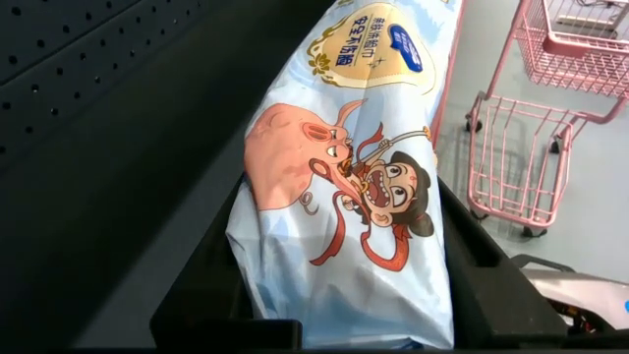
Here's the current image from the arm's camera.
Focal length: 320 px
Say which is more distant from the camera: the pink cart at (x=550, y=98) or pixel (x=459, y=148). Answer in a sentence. Of the pink cart at (x=550, y=98) and pixel (x=459, y=148), the one with the larger depth is the pink cart at (x=550, y=98).
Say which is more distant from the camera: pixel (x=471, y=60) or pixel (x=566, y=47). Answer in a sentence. Of pixel (x=471, y=60) and pixel (x=566, y=47), the one with the larger depth is pixel (x=471, y=60).
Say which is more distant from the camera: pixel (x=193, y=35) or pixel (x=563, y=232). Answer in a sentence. Of pixel (x=193, y=35) and pixel (x=563, y=232), the one with the larger depth is pixel (x=563, y=232).
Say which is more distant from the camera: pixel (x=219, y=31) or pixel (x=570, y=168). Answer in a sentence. Of pixel (x=219, y=31) and pixel (x=570, y=168), the one with the larger depth is pixel (x=570, y=168).
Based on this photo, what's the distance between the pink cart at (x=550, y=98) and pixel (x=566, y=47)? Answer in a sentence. Taking depth into account, the pink cart at (x=550, y=98) and pixel (x=566, y=47) are 134 cm apart.
